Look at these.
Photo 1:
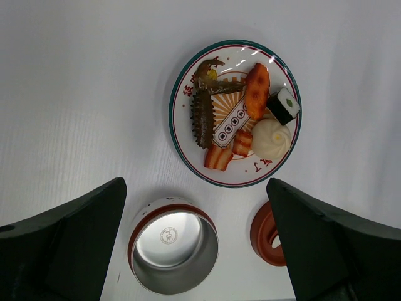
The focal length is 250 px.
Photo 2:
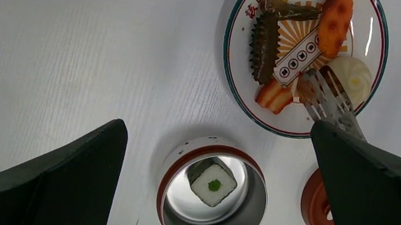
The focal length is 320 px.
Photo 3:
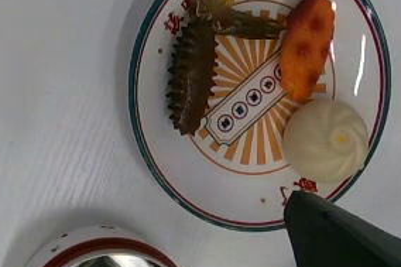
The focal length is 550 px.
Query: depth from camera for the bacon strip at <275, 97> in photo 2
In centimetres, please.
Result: 35.4 cm.
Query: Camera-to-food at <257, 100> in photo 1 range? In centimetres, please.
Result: 33.4 cm.
